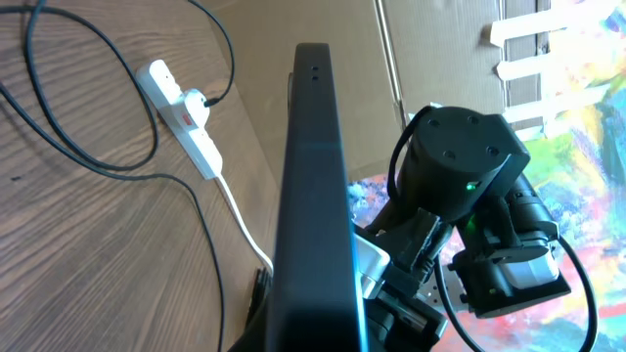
From where the picture was taken, the point at (561, 121) is about 988 mm away.
Between the point at (384, 140) and the point at (119, 271), the one lying at greater depth is the point at (384, 140).
The estimated depth of the point at (131, 80) from the camera is 431 mm.
The picture puts the point at (107, 19) at a depth of 417 mm.
